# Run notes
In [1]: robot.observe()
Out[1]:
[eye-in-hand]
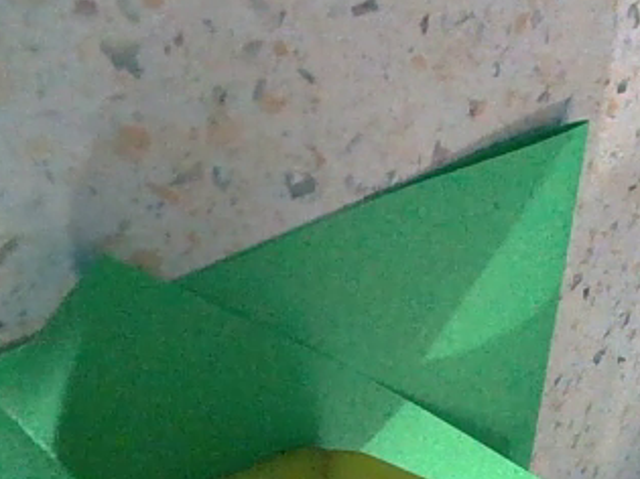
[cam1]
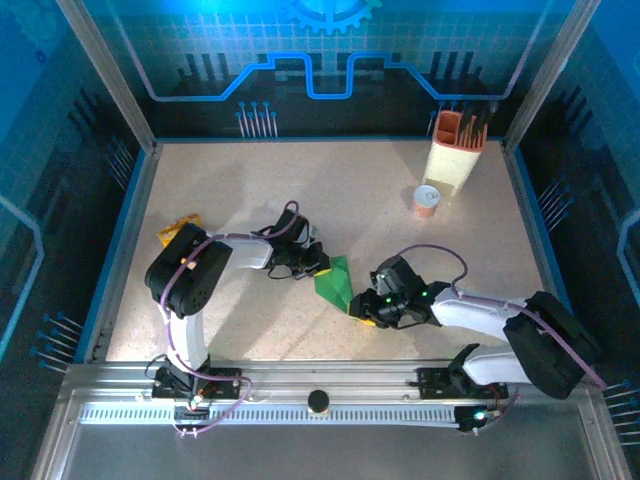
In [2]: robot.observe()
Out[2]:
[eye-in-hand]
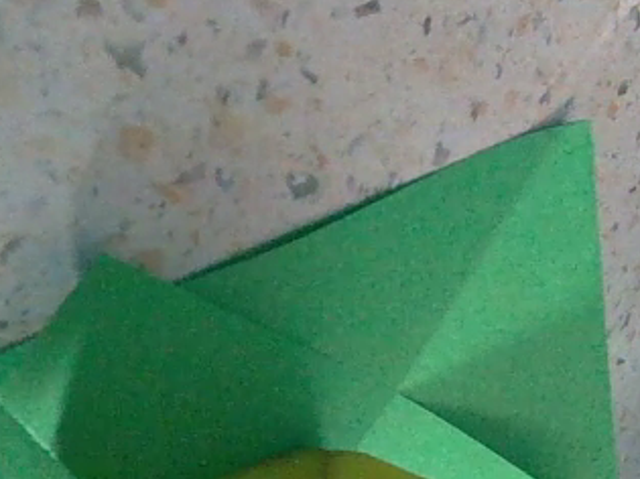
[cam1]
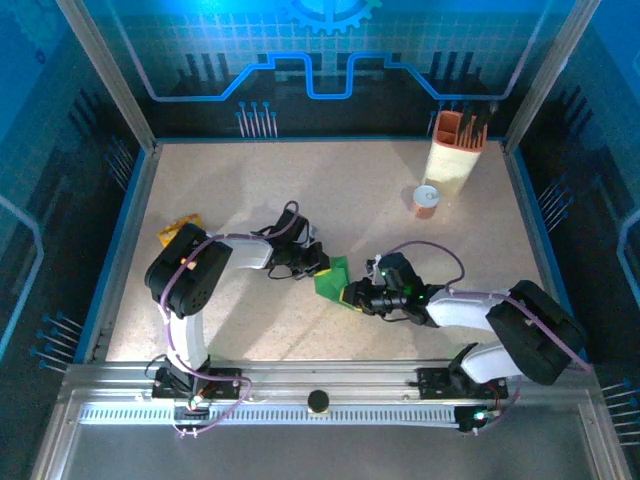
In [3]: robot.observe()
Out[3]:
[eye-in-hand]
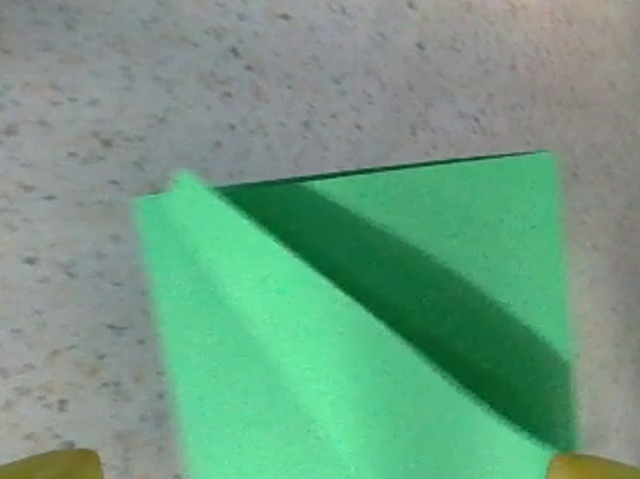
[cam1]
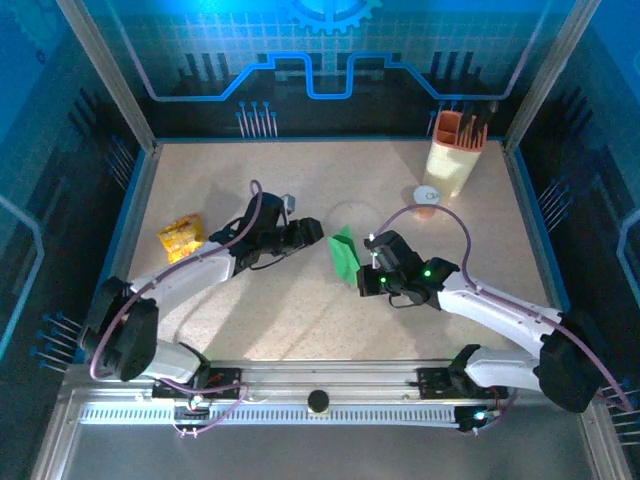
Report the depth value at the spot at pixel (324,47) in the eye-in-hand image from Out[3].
295 mm
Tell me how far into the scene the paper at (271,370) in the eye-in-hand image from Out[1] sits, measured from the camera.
80 mm
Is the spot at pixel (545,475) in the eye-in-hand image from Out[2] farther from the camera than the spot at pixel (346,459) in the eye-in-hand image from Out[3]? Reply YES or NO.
NO
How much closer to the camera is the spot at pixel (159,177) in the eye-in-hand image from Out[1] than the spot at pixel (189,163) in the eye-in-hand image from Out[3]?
188 mm
